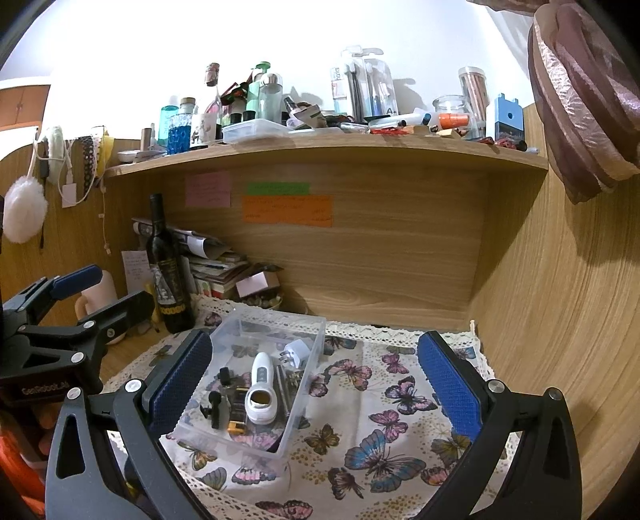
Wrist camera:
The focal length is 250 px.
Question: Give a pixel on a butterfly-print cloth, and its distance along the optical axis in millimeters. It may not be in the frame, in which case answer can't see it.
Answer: (384, 420), 276 mm

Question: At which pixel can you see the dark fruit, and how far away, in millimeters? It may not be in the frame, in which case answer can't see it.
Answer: can't see it

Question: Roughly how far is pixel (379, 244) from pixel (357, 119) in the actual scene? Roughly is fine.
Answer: The vector from pixel (379, 244) to pixel (357, 119) has a length of 247 mm.

